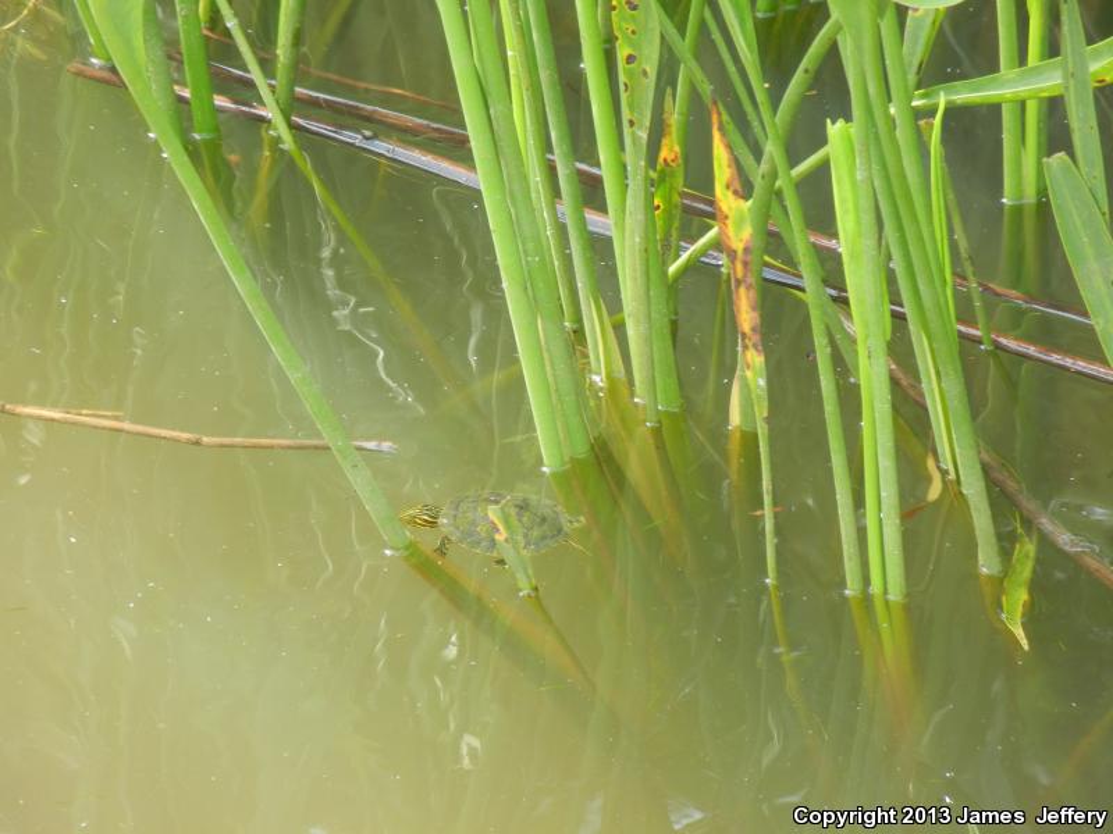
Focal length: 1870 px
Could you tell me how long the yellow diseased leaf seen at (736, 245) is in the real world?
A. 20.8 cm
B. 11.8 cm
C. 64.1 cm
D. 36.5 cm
B. 11.8 cm
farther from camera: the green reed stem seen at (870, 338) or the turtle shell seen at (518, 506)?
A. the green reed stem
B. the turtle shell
B. the turtle shell
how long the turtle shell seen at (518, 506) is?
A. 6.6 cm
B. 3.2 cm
A. 6.6 cm
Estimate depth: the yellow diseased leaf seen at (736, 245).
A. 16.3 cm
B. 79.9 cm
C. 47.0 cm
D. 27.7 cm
B. 79.9 cm
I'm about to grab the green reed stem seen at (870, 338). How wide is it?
1.1 cm
